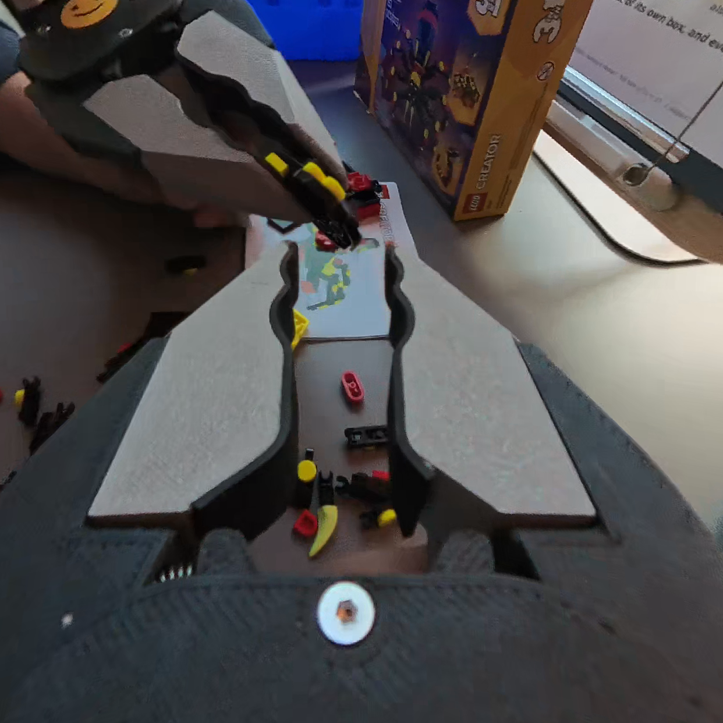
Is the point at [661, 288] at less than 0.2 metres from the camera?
Nope
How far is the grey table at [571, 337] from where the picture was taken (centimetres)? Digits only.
25.9
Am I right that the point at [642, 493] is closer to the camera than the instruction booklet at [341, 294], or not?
Yep
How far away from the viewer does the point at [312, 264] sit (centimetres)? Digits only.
26.6
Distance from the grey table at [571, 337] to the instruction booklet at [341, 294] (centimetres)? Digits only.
12.6
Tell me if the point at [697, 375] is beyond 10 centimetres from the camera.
Yep
